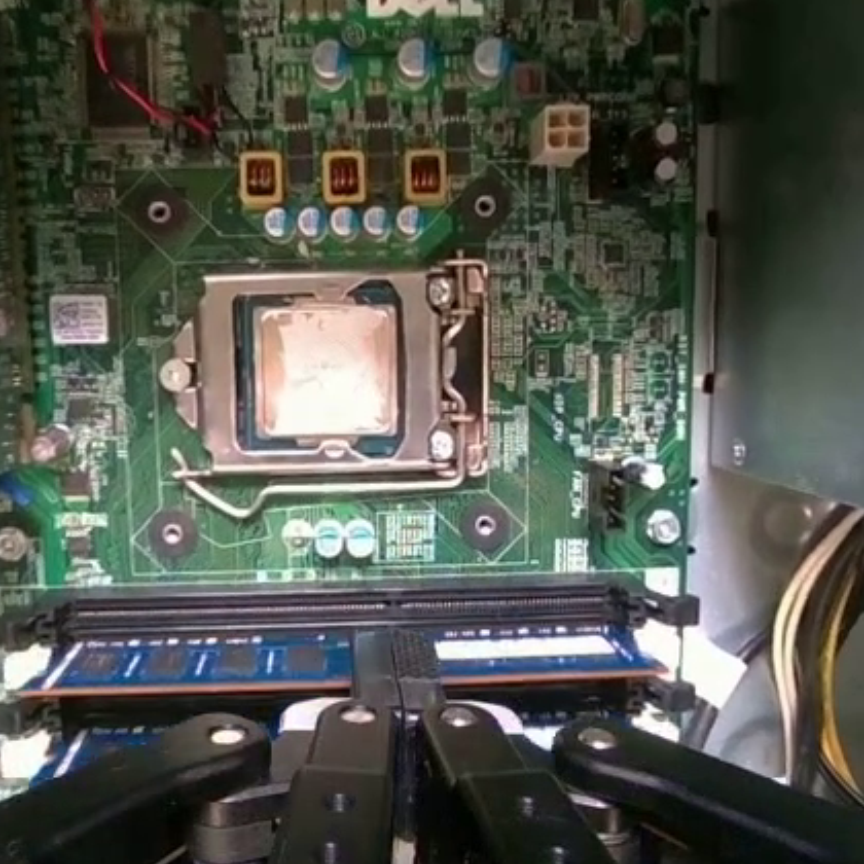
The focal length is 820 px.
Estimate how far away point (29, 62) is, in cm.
18.3
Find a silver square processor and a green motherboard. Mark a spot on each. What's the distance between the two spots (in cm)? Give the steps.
Silver square processor: at (328, 354), depth: about 18.7 cm
Green motherboard: at (332, 309), depth: about 18.6 cm
Gap across the image: about 1.0 cm
Depth gap = 18.7 - 18.6 = 0.1 cm
Straight-line distance = sqrt(gap across the image^2 + depth gap^2) = sqrt(1.0^2 + 0.1^2) = 1.0 cm
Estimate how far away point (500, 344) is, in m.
0.192
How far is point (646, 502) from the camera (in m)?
0.197
